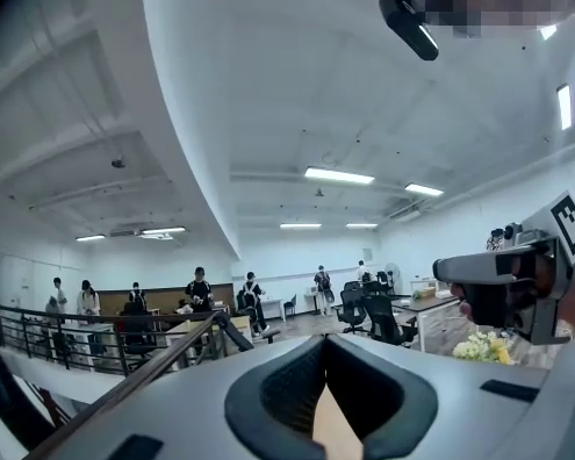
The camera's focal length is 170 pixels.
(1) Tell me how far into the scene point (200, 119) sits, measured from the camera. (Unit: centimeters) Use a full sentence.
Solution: Along the camera's viewing axis, point (200, 119) is 144.8 cm out.
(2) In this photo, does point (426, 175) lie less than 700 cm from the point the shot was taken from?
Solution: Yep.
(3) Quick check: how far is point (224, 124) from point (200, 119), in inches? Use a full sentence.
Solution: Measured in 3D, the distance from point (224, 124) to point (200, 119) is 46.8 in.
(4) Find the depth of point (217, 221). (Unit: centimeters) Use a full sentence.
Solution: The camera sees point (217, 221) at a depth of 235.4 cm.
